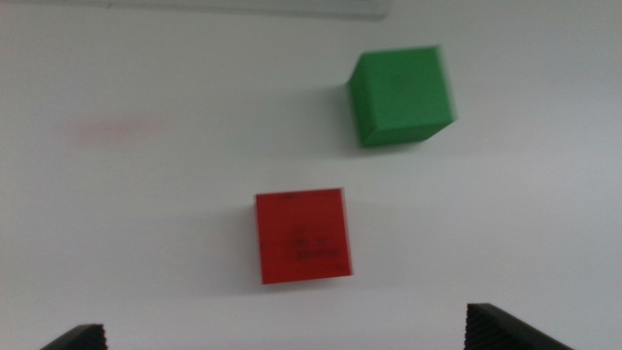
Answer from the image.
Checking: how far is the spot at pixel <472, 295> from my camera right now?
11.6 inches.
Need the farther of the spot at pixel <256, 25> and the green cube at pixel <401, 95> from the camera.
The spot at pixel <256, 25>.
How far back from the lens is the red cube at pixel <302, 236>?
9.3 inches.
